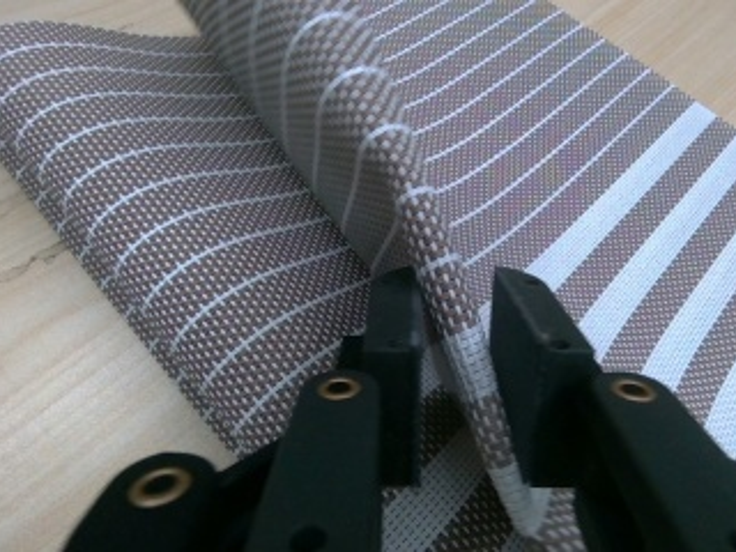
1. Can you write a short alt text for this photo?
A black robot gripper pinches a fold in a striped woven mat.
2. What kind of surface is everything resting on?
A light wood-grain surface
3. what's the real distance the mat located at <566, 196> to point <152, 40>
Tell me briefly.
A straight line from the mat located at <566, 196> to point <152, 40> would be 16.1 cm long.
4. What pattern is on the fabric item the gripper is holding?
It has white stripes, some thin and some wide, across a brownish-grey weave.
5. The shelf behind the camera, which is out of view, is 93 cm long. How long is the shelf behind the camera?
The shelf behind the camera is 93 cm long.
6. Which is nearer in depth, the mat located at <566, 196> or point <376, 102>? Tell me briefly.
Looking at the mat located at <566, 196> and point <376, 102>, the camera sits closer to point <376, 102>.
